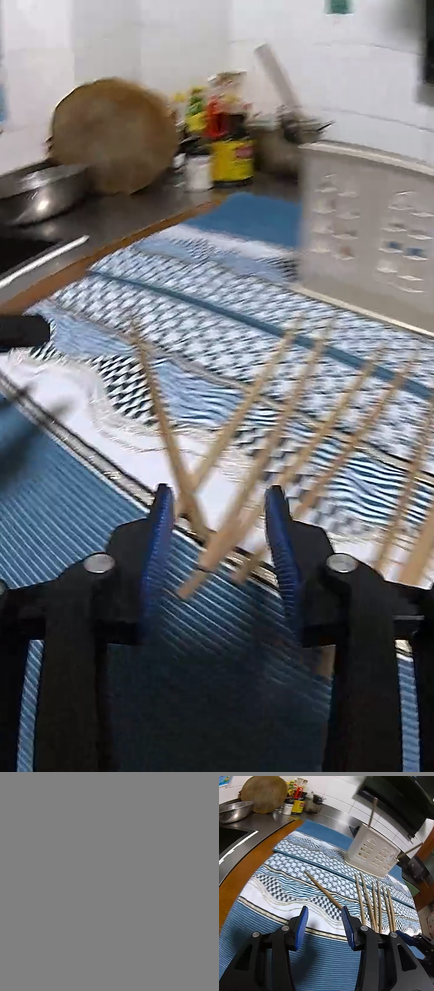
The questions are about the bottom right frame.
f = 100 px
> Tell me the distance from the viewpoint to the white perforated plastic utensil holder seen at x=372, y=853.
Approximately 300 millimeters.
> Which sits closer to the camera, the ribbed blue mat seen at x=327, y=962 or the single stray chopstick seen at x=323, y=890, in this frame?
Going with the ribbed blue mat.
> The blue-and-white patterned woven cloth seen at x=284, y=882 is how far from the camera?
Roughly 202 millimeters from the viewpoint.
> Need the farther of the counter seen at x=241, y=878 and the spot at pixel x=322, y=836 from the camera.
Farther: the spot at pixel x=322, y=836
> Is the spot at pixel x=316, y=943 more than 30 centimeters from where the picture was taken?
no
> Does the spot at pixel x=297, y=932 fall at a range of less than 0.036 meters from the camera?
no
